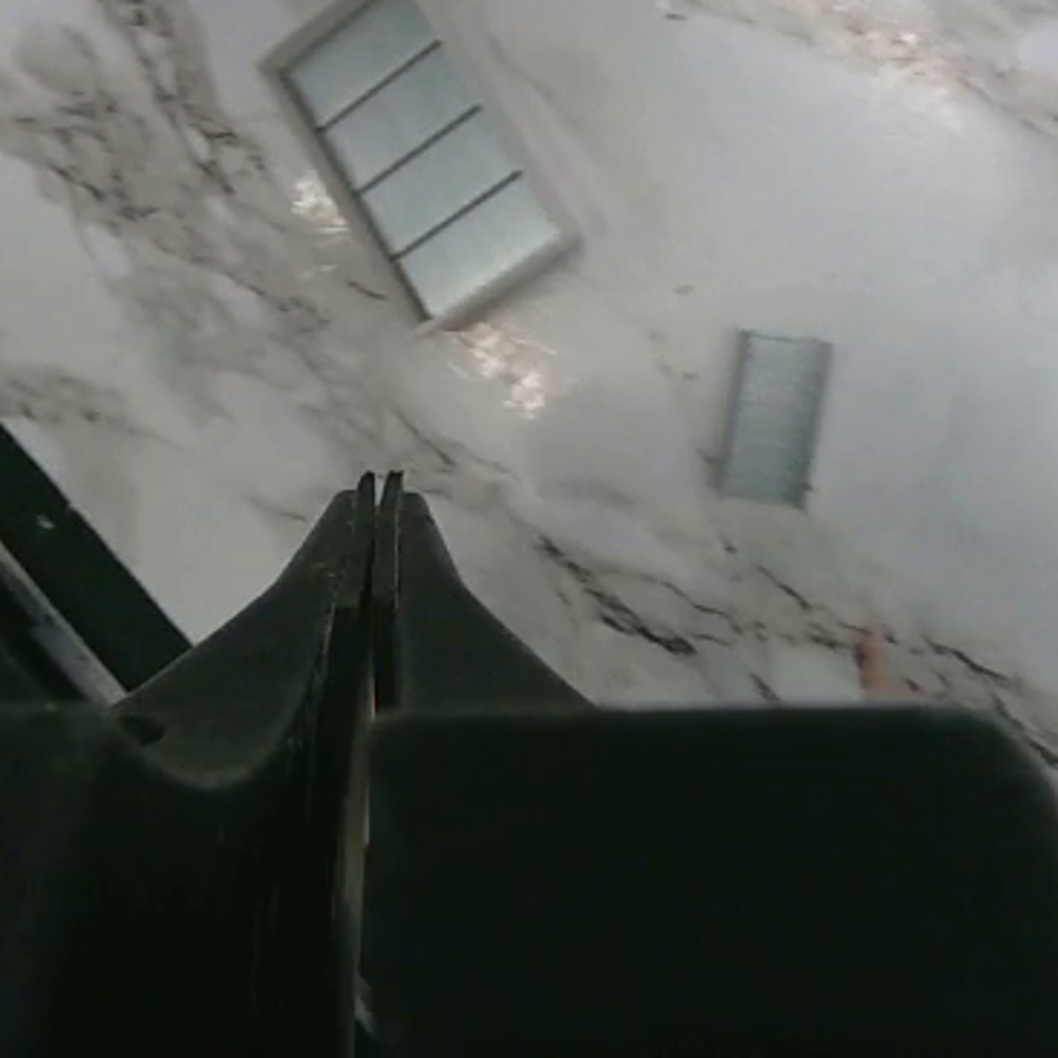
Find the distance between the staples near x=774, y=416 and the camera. ~17.6 centimetres.
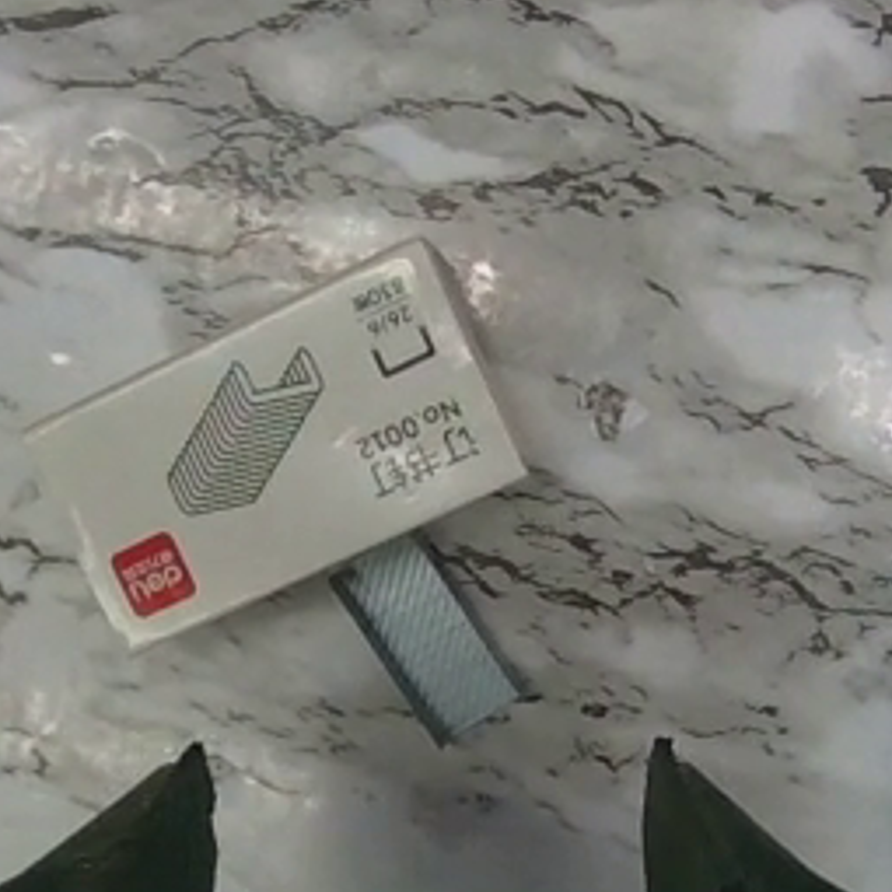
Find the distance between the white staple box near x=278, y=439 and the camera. ~16.2 centimetres.
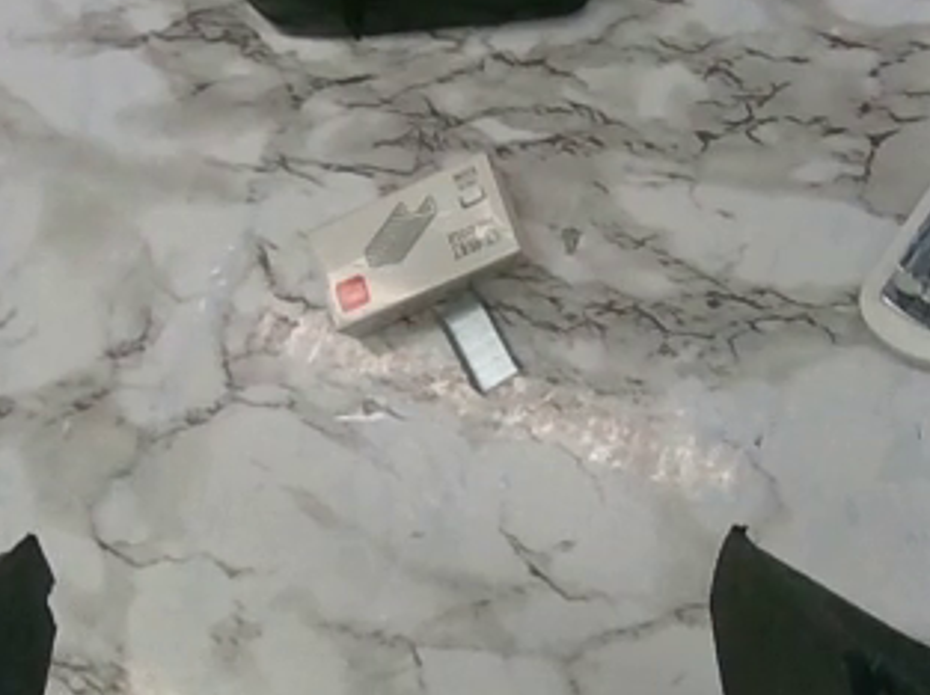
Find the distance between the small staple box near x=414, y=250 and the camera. ~30.8 centimetres.
